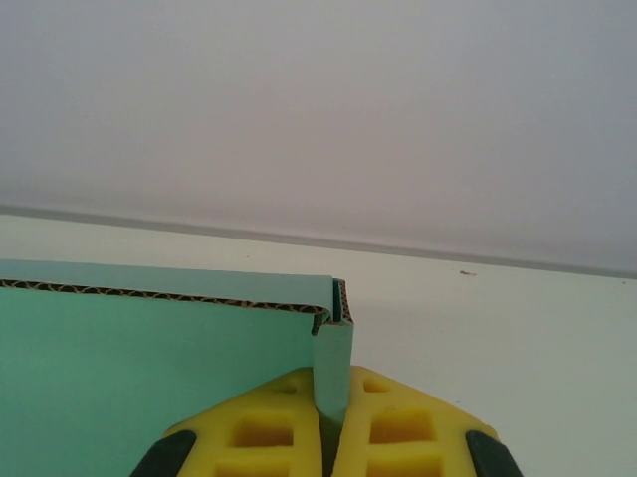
Checking: how far is pixel 145,339 from my camera right now, in centimeters? Say it as you would aloud. Twelve centimetres
Quick one: depth of pixel 443,26, in centimeters? Say it as you would aloud. Thirty-nine centimetres
For this image, determine the depth of pixel 299,141. [centimeters] Say it as you would aloud. Forty-nine centimetres
